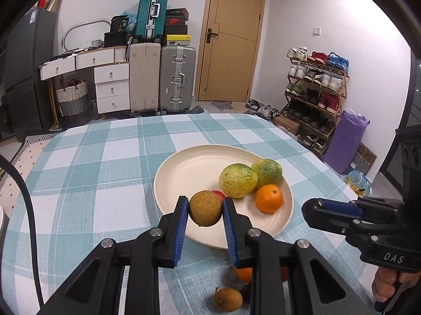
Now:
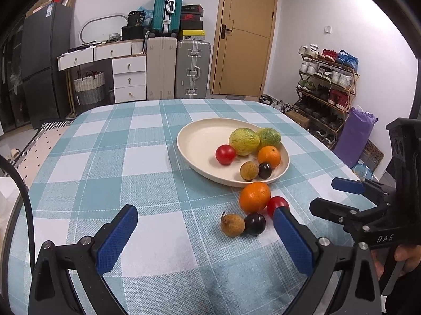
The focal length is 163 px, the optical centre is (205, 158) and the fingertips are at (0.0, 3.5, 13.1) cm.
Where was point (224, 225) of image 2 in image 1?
[219, 304]
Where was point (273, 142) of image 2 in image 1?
[274, 178]
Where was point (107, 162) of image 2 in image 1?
[77, 211]
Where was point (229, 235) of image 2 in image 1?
[225, 310]
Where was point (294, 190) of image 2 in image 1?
[297, 234]
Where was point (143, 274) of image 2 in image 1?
out of view
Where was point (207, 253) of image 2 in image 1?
out of view
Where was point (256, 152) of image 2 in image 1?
[253, 191]
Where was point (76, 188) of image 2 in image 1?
[48, 244]
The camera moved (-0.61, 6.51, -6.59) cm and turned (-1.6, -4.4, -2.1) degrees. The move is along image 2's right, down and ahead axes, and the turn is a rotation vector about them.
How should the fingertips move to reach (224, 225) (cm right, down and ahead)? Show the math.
Same point in image 1: (219, 304)
Lens distortion: too large to triangulate
Depth ≈ 18.4 cm
Right of the camera ≈ 2.3 cm
Down from the camera ≈ 8.1 cm
Offset = (right, down, depth) − fingertips = (2.3, 8.1, 18.4) − (0.0, 3.5, 13.1) = (2.3, 4.6, 5.3) cm
If I closed now, would that point be between the fingertips? no
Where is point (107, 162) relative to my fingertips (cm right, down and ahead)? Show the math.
Same point in image 1: (77, 211)
Lens distortion: too large to triangulate
Depth ≈ 27.7 cm
Right of the camera ≈ -19.1 cm
Down from the camera ≈ 0.7 cm
Offset = (right, down, depth) − fingertips = (-19.1, 0.7, 27.7) − (0.0, 3.5, 13.1) = (-19.1, -2.8, 14.6) cm
If I closed now, would that point be between the fingertips? no
